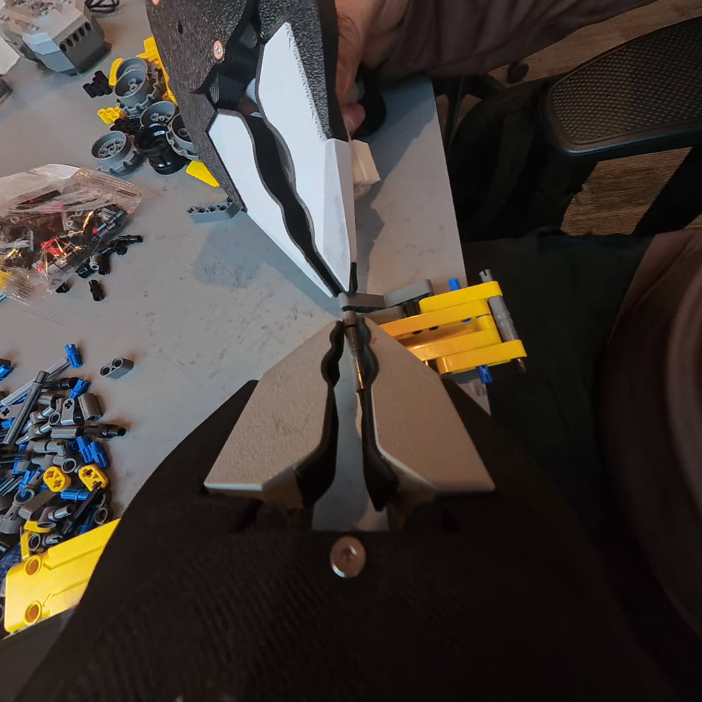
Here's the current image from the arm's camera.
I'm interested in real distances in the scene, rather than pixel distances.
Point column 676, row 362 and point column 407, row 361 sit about 18.4 cm from each other.
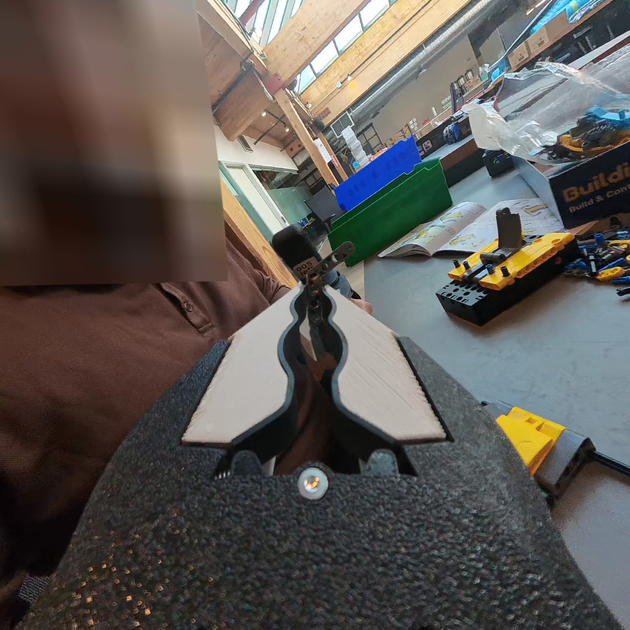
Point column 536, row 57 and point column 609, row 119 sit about 328.8 cm from each other.
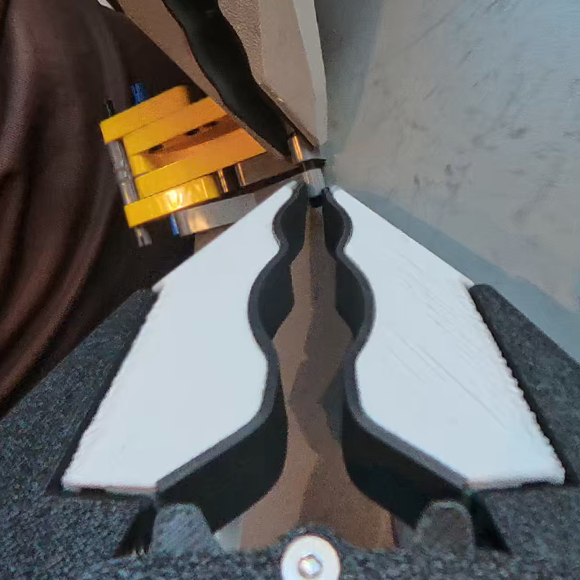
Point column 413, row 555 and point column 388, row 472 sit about 1.7 cm from each other.
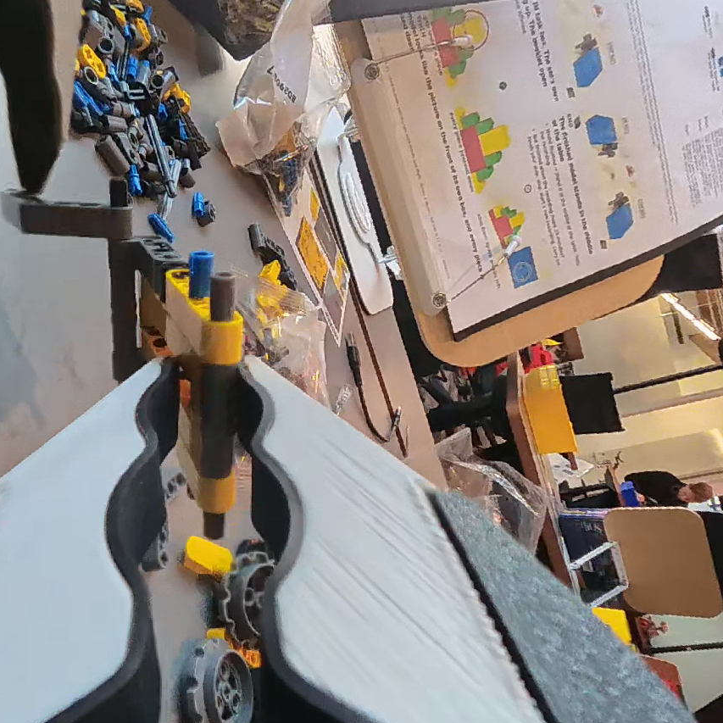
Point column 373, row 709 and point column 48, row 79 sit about 15.7 cm from each other.
